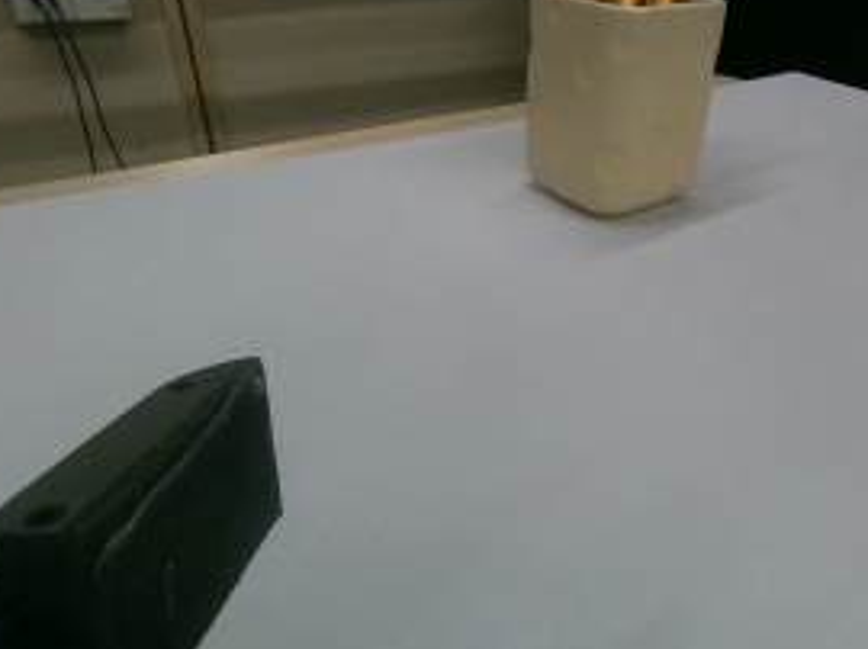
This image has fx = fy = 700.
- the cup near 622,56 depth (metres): 0.332
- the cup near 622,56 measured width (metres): 0.097
